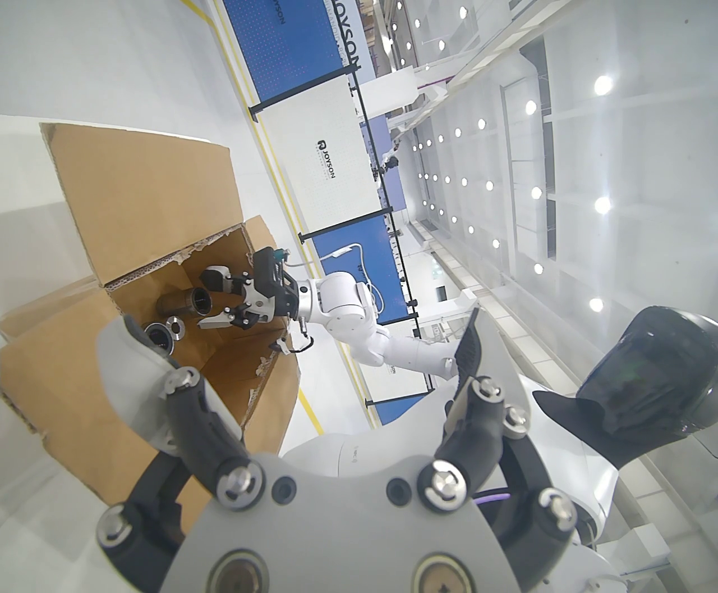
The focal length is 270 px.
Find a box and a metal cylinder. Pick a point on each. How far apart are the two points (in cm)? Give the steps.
Box: at (155, 206), depth: about 25.8 cm
Metal cylinder: at (193, 301), depth: about 42.3 cm
Gap in the image plane: about 10.8 cm
Depth gap = 42.3 - 25.8 = 16.5 cm
Straight-line distance = sqrt(gap in the image plane^2 + depth gap^2) = sqrt(10.8^2 + 16.5^2) = 19.7 cm
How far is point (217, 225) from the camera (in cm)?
37.6
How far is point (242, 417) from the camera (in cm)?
35.6
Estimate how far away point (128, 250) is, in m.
0.227
